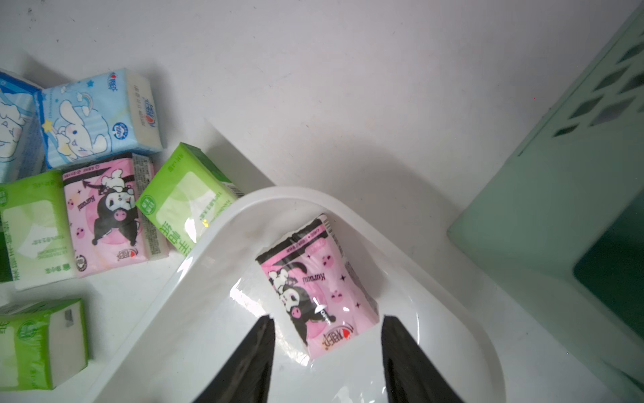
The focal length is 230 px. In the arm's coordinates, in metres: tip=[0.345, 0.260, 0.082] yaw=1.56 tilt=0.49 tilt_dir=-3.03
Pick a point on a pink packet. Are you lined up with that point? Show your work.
Pink packet: at (332, 309)
Going straight down, the gripper lands at: (327, 293)
Error right in the image ≈ 0.003 m
Error up in the image ≈ -0.009 m
Image right, in the arm's axes = (cos(yaw), sin(yaw)) = (cos(1.56), sin(1.56)) = (0.011, 1.000)
Image up, in the arm's axes = (-sin(yaw), cos(yaw)) = (-1.000, 0.011)
Move = error right · image right + error up · image up = 0.003 · (0.011, 1.000) + (-0.009) · (-1.000, 0.011) = (0.009, 0.003) m
New position = tip + move = (0.345, 0.260) + (0.009, 0.003) = (0.354, 0.263) m
Distance to move = √(0.009² + 0.003²) = 0.009 m
Lined up (within 0.02 m)? 0.009 < 0.02, so yes
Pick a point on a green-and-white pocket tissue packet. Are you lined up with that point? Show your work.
Green-and-white pocket tissue packet: at (189, 193)
Going straight down, the gripper lands at: (327, 293)
Error right in the image ≈ -0.092 m
Error up in the image ≈ 0.055 m
Image right, in the arm's axes = (cos(yaw), sin(yaw)) = (cos(1.56), sin(1.56)) = (0.011, 1.000)
Image up, in the arm's axes = (-sin(yaw), cos(yaw)) = (-1.000, 0.011)
Move = error right · image right + error up · image up = -0.092 · (0.011, 1.000) + 0.055 · (-1.000, 0.011) = (-0.056, -0.091) m
New position = tip + move = (0.345, 0.260) + (-0.056, -0.091) = (0.289, 0.169) m
Distance to move = √((-0.056)² + (-0.091)²) = 0.107 m
Lined up (within 0.02 m)? 0.107 ≥ 0.02, so no
